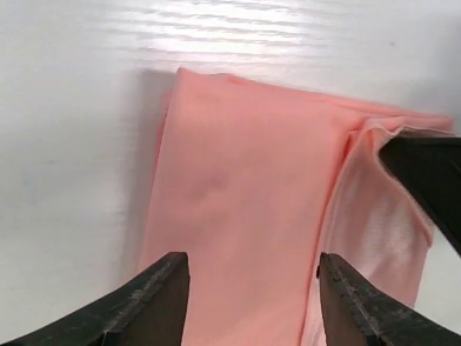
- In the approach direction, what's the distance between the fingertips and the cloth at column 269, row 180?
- 6.6 cm
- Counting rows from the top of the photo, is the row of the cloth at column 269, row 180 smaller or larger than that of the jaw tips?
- Smaller
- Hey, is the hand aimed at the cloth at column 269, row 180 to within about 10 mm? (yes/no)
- No
